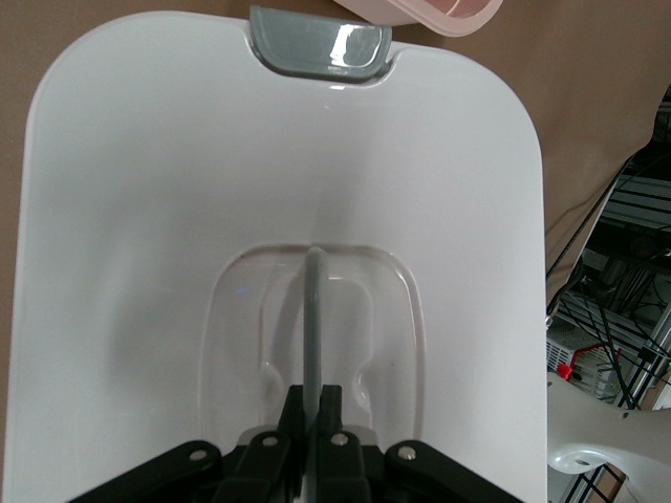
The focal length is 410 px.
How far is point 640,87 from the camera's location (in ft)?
2.215

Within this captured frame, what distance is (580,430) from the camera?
494 mm

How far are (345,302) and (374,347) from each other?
1.03 inches

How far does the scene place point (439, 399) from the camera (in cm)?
19.4

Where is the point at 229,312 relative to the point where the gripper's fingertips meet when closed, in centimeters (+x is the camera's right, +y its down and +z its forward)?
(-3.8, -3.7, 1.6)

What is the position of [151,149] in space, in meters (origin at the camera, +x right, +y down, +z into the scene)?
(-0.075, -0.043, 0.163)

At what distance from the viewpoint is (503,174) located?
191mm

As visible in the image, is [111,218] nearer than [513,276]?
Yes

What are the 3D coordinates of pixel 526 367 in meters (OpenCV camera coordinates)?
(0.093, 0.055, 0.199)

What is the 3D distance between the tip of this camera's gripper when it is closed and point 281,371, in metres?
0.028

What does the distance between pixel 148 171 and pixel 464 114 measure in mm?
141

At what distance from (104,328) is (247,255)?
2.55 inches

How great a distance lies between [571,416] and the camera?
510 mm

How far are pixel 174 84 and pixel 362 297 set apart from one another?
0.120 metres

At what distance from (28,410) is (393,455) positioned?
13.6 centimetres

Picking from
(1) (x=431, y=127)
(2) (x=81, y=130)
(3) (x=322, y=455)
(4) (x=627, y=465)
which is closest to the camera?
(3) (x=322, y=455)

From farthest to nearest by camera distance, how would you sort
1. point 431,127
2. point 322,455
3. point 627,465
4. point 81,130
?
point 627,465 → point 431,127 → point 81,130 → point 322,455

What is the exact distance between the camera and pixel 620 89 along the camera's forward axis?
65.7 cm

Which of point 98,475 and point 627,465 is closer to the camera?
point 98,475

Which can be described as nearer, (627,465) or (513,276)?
(513,276)

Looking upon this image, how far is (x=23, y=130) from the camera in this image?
317mm

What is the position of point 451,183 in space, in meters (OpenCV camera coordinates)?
(0.053, -0.034, 0.191)

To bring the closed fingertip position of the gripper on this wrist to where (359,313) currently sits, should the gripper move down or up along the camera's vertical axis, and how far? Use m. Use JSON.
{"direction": "up", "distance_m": 0.035}

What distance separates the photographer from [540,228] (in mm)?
194

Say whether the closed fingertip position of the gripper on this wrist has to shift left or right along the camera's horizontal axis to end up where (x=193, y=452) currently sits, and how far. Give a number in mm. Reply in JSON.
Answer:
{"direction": "left", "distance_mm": 29}

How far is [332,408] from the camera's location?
140 mm

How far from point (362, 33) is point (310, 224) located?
3.31 inches
